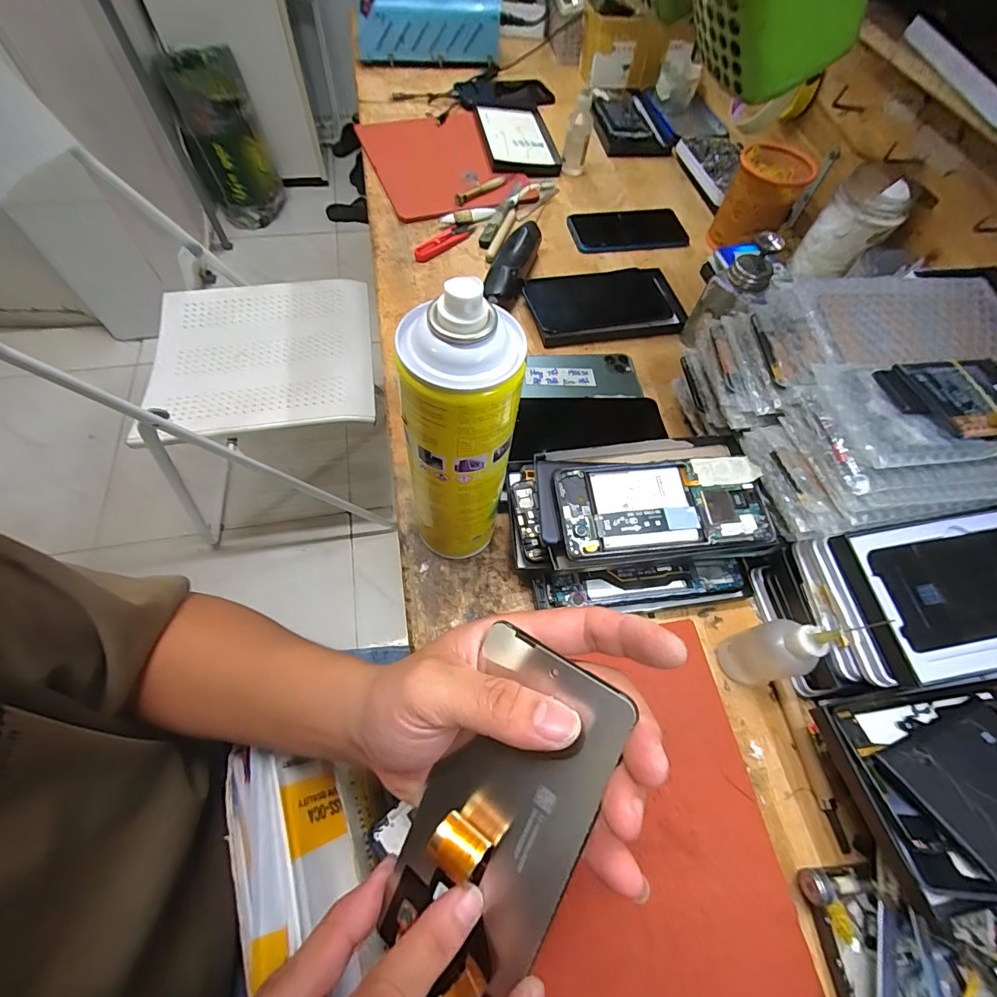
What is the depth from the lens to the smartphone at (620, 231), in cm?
60.9
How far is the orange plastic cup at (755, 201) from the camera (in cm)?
56.1
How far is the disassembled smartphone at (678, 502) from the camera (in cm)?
33.8
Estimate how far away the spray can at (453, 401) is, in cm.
28.3
